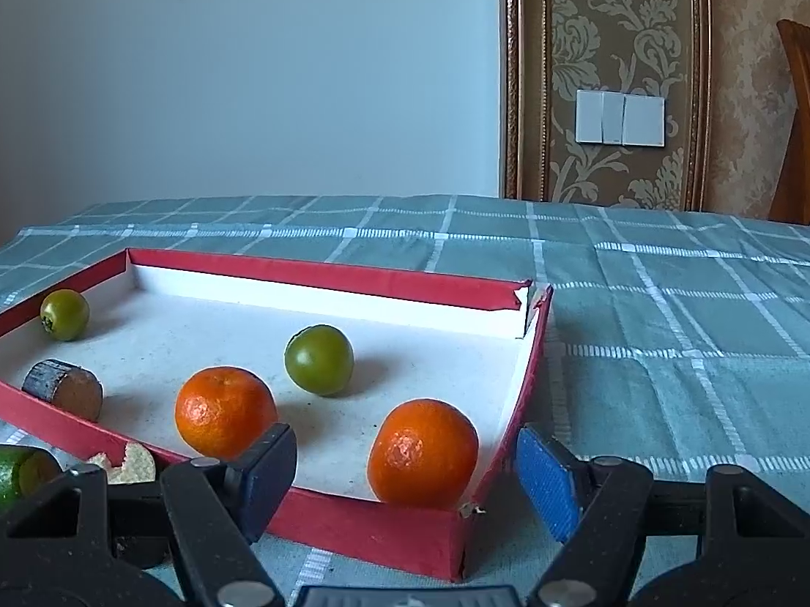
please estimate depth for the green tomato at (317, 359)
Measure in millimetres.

263

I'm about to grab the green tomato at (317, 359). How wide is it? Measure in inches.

1.4

